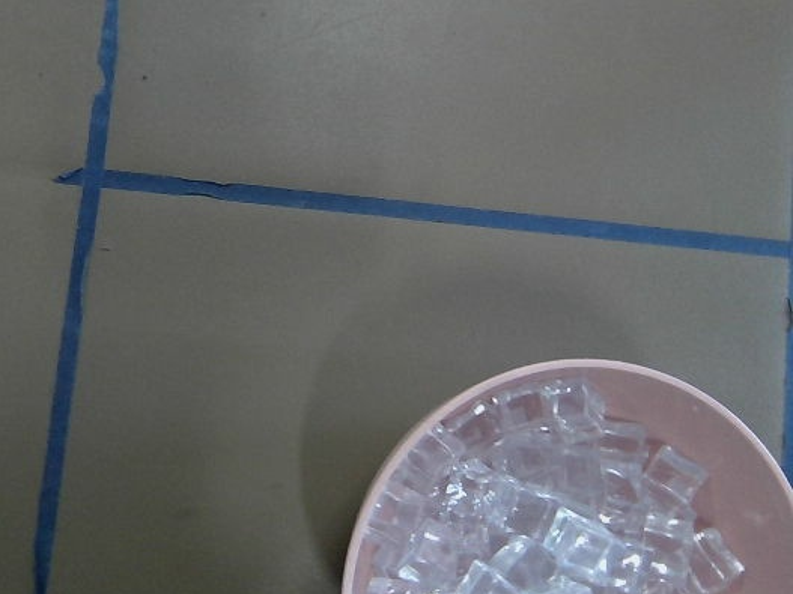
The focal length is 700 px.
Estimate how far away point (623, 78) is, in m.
0.40
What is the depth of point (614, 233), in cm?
39.7
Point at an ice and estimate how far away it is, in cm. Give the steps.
Position in the image: (714, 566)
Edges: (692, 574), (728, 549)
Size in the image = √((728 − 692)² + (574 − 549)²) = 44 px
Actual size ≈ 2.1 cm
Depth = focal length × actual size ÷ size in the image = 700 × 2.1 ÷ 44 = 33.4 cm
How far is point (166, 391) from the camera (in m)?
0.37
